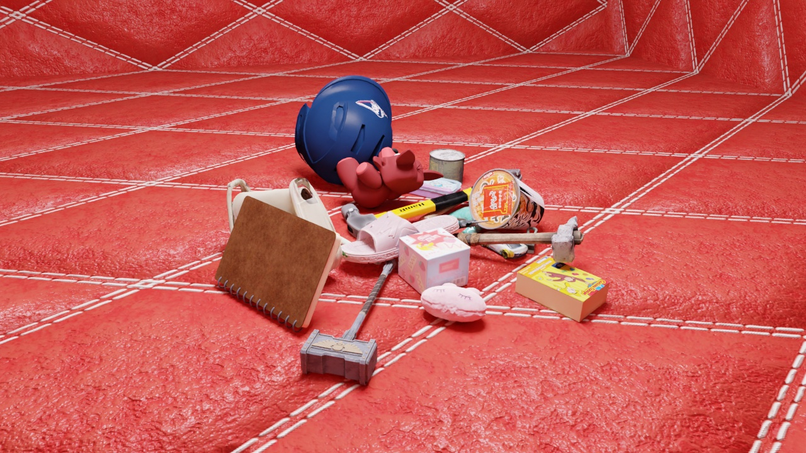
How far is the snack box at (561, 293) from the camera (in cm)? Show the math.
Opposite edges: (519, 270), (601, 305)
Actual size ≈ 15.3 cm
Size in the image = sqrt((601 - 519)^2 + (305 - 270)^2) = 89 px
Focal length ≈ 580 px
Depth = focal length * actual size / size in the image = 580 * 15.3 / 89 = 99.7 cm
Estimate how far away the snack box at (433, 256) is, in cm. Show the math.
Opposite edges: (398, 260), (469, 260)
Actual size ≈ 12.7 cm
Size in the image = 469 - 398 = 71 px
Depth = focal length * actual size / size in the image = 580 * 12.7 / 71 = 103.7 cm
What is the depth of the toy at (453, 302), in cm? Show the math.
Opposite edges: (421, 294), (486, 309)
Actual size ≈ 10.9 cm
Size in the image = sqrt((486 - 421)^2 + (309 - 294)^2) = 67 px
Depth = focal length * actual size / size in the image = 580 * 10.9 / 67 = 94.4 cm
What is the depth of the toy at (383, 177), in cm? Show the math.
Opposite edges: (358, 205), (438, 172)
Actual size ≈ 19.2 cm
Size in the image = sqrt((438 - 358)^2 + (205 - 172)^2) = 87 px
Depth = focal length * actual size / size in the image = 580 * 19.2 / 87 = 128.0 cm
